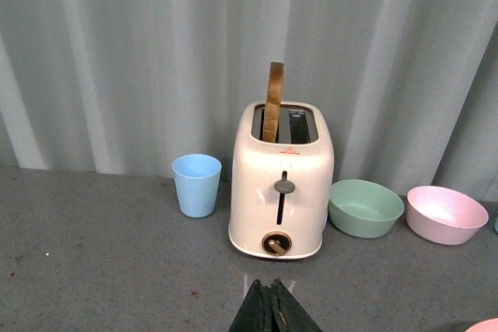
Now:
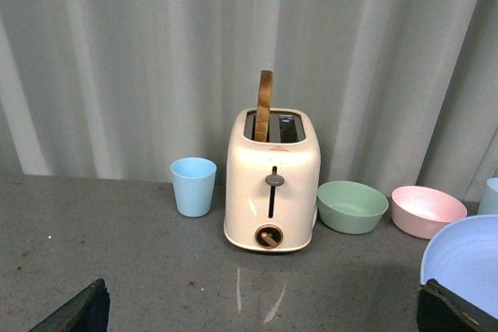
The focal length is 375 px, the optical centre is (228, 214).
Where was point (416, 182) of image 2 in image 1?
[432, 180]
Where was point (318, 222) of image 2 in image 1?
[328, 225]
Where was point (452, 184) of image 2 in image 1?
[471, 183]
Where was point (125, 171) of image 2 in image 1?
[126, 165]
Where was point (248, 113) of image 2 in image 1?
[256, 107]
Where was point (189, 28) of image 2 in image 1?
[193, 15]
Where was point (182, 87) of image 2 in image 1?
[185, 79]
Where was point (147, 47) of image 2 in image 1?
[147, 35]
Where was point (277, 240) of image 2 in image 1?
[285, 247]
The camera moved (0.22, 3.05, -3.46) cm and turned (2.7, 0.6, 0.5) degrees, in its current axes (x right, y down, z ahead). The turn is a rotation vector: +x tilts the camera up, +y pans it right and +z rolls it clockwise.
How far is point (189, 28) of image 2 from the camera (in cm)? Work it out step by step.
In image 1: (193, 15)
Lens distortion: small
Without the rotation = (193, 15) rotated by (-2.7, -0.6, -0.5) degrees = (188, 37)
Shift in y = 37 - 28 = 9 px, too small to triangulate
Depth by eye ≈ 60.3 cm
